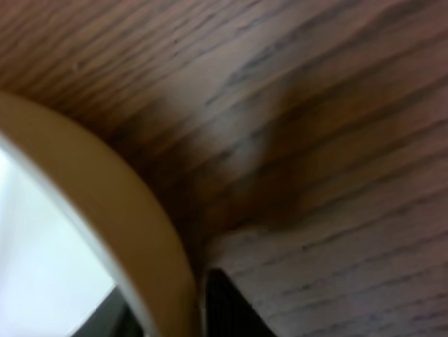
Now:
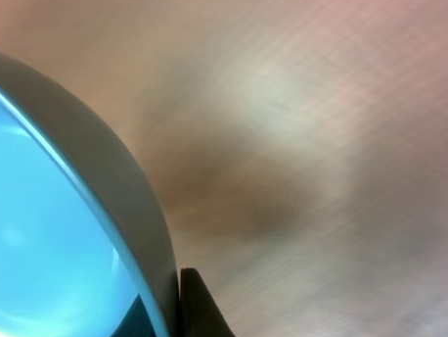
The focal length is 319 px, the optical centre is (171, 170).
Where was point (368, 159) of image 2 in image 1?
out of view
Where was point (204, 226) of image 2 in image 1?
out of view
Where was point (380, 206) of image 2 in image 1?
out of view
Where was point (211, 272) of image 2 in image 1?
out of view
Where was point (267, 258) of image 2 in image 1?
out of view
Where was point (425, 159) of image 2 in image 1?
out of view
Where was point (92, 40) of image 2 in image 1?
out of view
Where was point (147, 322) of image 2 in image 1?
on the gripper
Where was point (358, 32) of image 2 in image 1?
out of view
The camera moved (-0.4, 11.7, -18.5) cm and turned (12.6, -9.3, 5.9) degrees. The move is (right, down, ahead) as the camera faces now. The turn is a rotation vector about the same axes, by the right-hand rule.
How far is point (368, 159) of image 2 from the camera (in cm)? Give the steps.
In image 1: out of view, so can't triangulate
Depth by eye ~ 24.1 cm
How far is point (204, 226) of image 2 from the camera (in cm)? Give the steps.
In image 1: out of view, so can't triangulate
Depth by eye ~ 29.7 cm
